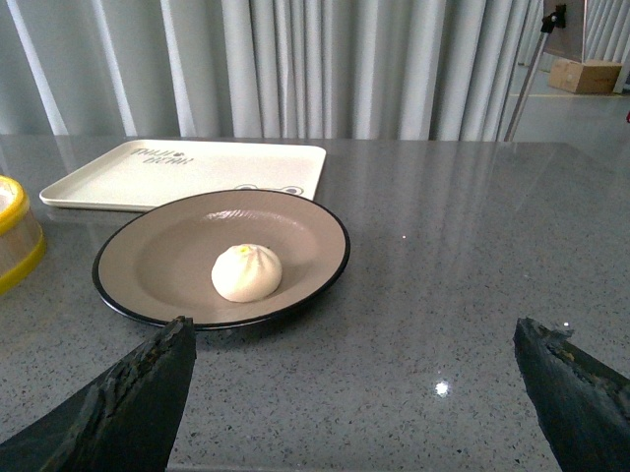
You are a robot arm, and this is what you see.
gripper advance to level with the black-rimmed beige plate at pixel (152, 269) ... 22.0 centimetres
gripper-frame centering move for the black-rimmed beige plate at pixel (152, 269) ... 15.8 centimetres to the left and 13.3 centimetres down
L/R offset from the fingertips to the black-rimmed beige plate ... 15.8 centimetres to the left
